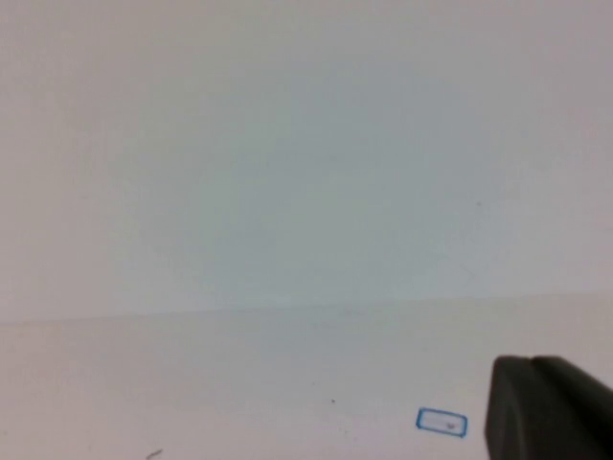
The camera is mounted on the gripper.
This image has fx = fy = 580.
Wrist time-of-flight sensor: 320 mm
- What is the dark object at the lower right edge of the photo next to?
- A small blue outlined shape
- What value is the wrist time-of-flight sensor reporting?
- The wrist time-of-flight sensor is reporting 320 mm.
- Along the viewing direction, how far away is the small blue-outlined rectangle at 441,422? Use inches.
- It's 18.5 in away.
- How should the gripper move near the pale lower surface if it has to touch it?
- Slowly, with light contact
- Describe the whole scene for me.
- The view is mostly empty, with a plain pale surface in the lower part and a plain bluish-grey area above it. Towards the lower right there is a small blue outline, and a blurry dark object pokes in at the corner. A few tiny dark specks and a short dark mark are also visible on the pale surface.
